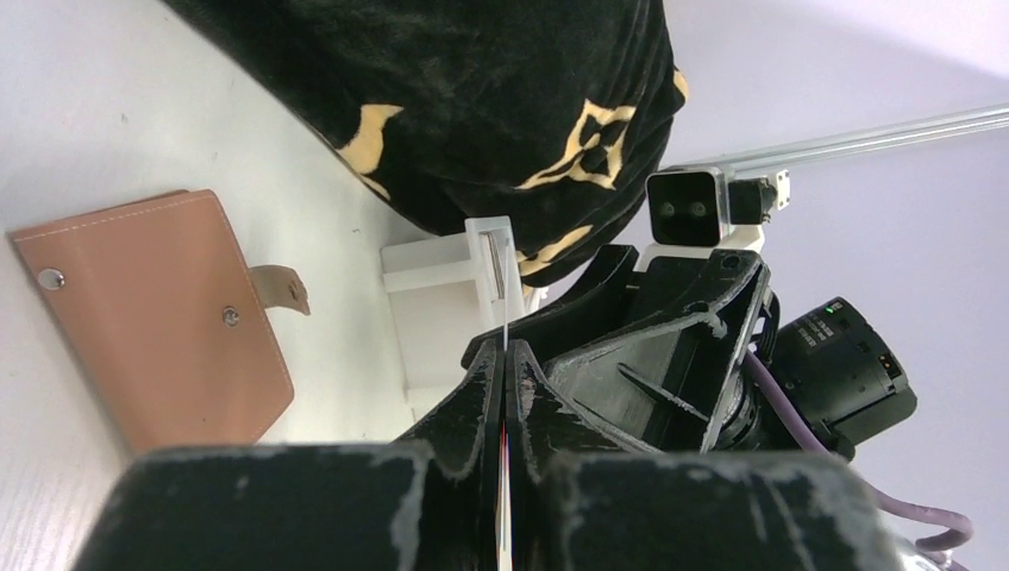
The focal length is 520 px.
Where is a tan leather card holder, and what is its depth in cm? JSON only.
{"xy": [138, 268], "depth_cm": 17.4}
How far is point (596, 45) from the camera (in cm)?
36.9
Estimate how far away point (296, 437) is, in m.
0.265
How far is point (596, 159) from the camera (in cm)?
49.7
